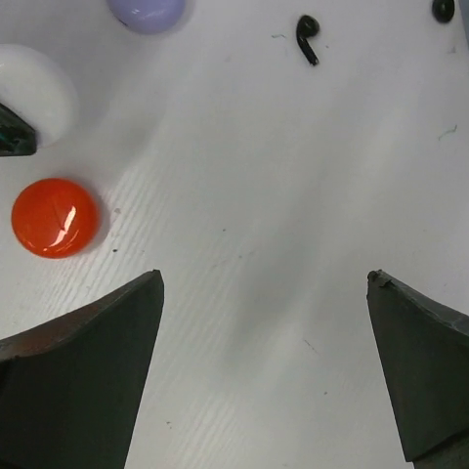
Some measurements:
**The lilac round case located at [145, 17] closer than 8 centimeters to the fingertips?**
no

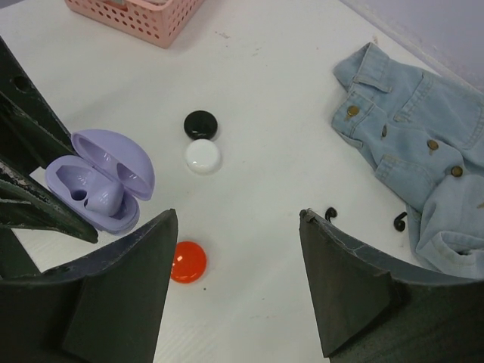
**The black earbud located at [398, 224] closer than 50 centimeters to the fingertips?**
yes

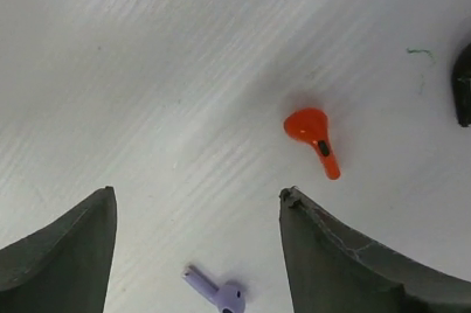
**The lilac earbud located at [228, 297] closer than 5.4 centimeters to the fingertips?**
no

